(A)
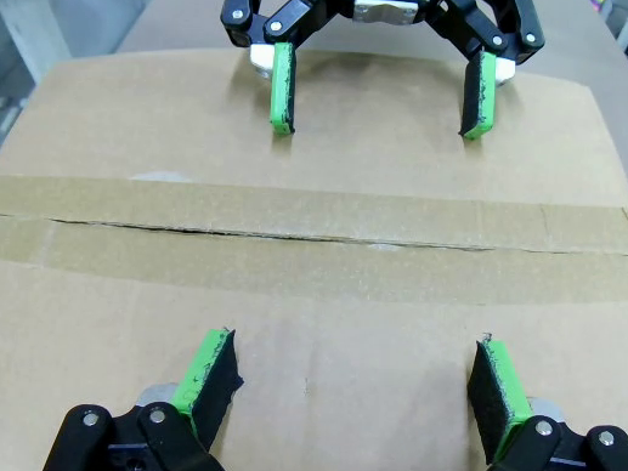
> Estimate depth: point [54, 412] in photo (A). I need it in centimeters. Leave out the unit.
14.1
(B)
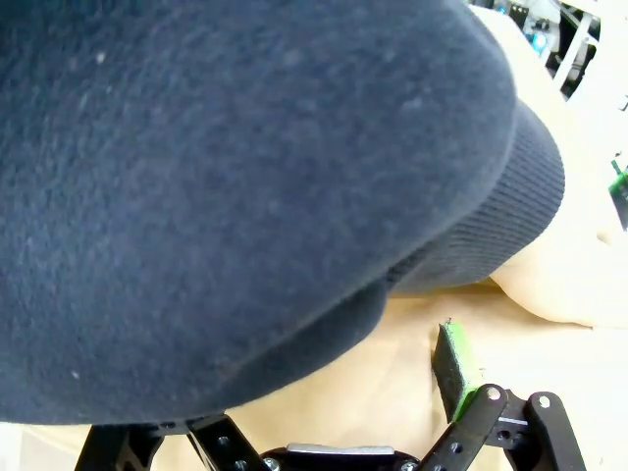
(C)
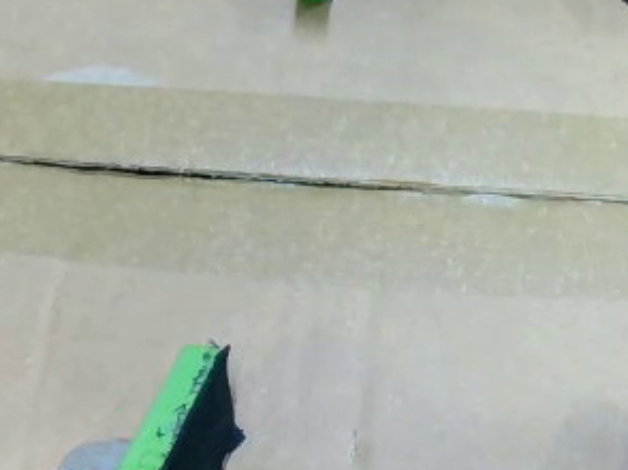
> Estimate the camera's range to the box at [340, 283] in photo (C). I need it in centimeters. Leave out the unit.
17.0
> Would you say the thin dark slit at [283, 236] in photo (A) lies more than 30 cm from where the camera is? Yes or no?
no
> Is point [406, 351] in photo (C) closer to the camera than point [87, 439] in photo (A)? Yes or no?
no
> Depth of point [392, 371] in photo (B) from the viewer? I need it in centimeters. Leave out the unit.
14.8
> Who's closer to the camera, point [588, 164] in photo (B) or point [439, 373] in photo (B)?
point [439, 373] in photo (B)
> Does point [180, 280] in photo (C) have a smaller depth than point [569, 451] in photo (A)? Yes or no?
no
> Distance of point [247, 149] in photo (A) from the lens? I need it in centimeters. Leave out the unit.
20.7
